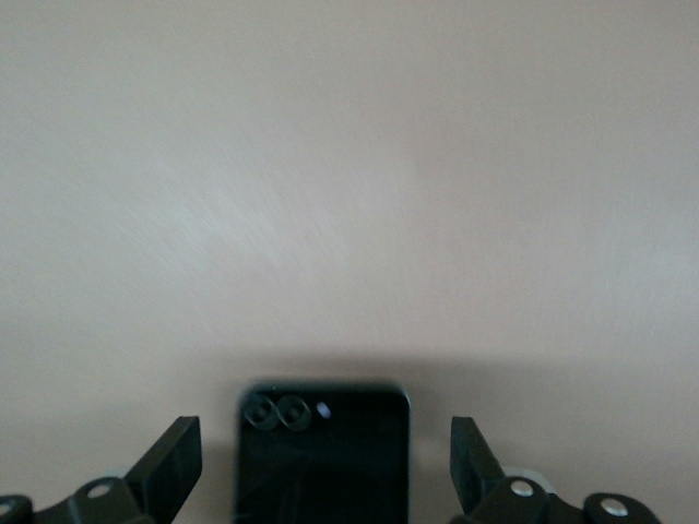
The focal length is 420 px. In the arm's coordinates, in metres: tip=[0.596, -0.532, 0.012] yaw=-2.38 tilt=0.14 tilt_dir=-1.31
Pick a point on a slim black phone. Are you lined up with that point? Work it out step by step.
Slim black phone: pixel (323, 447)
Going straight down, the gripper lands at: (326, 412)
Gap right in the image ≈ -0.002 m
Gap up in the image ≈ -0.015 m
Image right, in the arm's axes = (cos(yaw), sin(yaw)) = (cos(-2.38), sin(-2.38)) = (-0.724, -0.690)
Image up, in the arm's axes = (-sin(yaw), cos(yaw)) = (0.690, -0.724)
Move = gap right * image right + gap up * image up = -0.002 * (-0.724, -0.690) + (-0.015) * (0.690, -0.724) = (-0.009, 0.012) m
Target = tip + move = (0.596, -0.532) + (-0.009, 0.012) = (0.587, -0.520) m
Distance to move = sqrt((-0.009)^2 + 0.012^2) = 0.015 m
Lined up (within 0.02 m)? 0.015 < 0.02, so yes
